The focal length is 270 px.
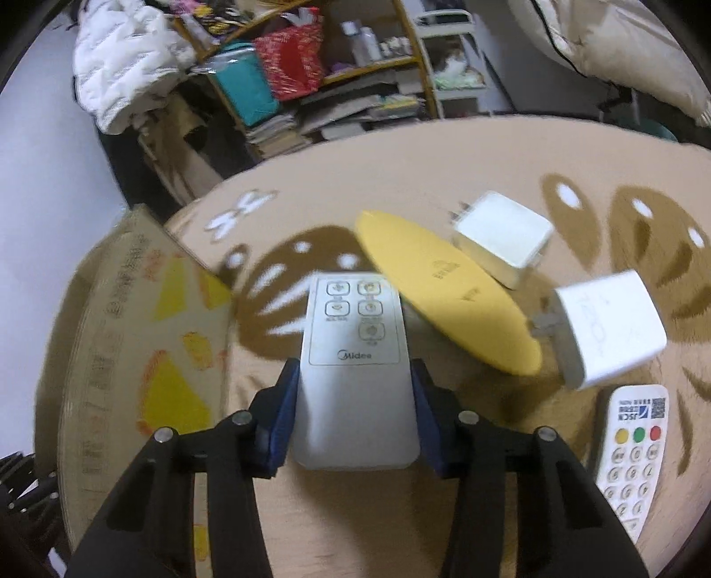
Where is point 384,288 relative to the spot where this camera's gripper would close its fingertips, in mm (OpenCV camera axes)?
(14, -40, 17)

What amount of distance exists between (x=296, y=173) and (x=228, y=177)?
2.803ft

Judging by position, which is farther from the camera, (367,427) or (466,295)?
(466,295)

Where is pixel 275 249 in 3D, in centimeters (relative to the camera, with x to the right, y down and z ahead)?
(-6.9, -4.0, 22.9)

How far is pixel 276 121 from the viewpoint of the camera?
2.665ft

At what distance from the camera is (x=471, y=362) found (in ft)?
0.437

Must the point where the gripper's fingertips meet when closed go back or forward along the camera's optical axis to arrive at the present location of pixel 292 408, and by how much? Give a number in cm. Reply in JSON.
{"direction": "back", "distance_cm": 3.3}

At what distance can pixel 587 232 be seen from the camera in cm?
13.8

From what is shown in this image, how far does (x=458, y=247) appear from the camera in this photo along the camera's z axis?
0.539 ft

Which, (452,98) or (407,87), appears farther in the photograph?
(407,87)

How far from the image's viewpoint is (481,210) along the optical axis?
15.4 centimetres

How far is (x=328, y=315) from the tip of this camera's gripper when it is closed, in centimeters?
3.0

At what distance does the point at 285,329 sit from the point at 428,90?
931 mm

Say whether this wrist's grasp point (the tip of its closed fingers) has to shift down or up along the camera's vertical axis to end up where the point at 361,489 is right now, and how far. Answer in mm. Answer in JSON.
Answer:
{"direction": "down", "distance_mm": 62}

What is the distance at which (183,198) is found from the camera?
0.907 meters

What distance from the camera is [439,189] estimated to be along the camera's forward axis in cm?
20.7

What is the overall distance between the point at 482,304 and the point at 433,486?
96 millimetres

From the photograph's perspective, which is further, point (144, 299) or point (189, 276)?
point (189, 276)

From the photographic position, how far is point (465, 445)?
6.7cm

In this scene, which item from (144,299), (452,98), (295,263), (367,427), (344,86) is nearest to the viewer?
(367,427)

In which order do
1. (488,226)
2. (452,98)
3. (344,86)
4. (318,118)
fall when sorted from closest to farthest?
1. (488,226)
2. (452,98)
3. (344,86)
4. (318,118)

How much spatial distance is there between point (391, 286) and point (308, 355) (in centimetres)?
5.9

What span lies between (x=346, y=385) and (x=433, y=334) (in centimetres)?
6.4

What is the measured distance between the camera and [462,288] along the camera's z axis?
0.139 meters

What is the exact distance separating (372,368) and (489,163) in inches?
8.38

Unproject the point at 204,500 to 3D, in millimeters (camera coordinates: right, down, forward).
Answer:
(-91, 124, 112)

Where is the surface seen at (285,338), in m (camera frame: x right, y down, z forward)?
(-0.047, 0.029, 0.179)
